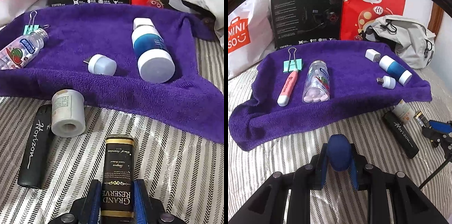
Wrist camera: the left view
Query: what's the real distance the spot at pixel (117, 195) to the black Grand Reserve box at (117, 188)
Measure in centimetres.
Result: Around 0.5 centimeters.
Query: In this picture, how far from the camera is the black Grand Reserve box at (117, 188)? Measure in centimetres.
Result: Roughly 11.0 centimeters.
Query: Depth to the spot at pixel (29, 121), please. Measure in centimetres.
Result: I'd say 16.3 centimeters.
